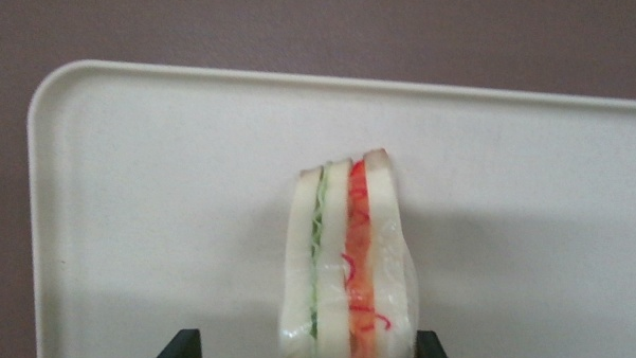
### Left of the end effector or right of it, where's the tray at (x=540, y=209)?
Right for the tray at (x=540, y=209).

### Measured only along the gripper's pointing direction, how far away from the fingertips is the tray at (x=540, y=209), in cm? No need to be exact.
Estimated 5 centimeters.

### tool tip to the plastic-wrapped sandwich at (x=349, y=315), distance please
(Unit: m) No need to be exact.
It measures 0.03 meters.

